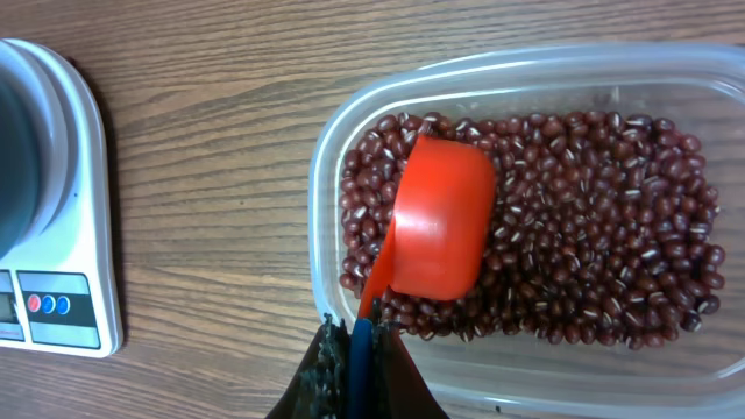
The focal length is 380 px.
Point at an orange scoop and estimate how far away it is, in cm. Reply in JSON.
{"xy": [440, 242], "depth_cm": 12.7}
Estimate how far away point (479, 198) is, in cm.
13.1
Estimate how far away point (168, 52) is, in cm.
24.9
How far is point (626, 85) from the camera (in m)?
0.135
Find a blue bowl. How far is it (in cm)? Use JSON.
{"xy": [19, 149], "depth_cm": 21.1}
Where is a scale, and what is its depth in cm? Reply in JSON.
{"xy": [61, 319], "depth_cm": 26.2}
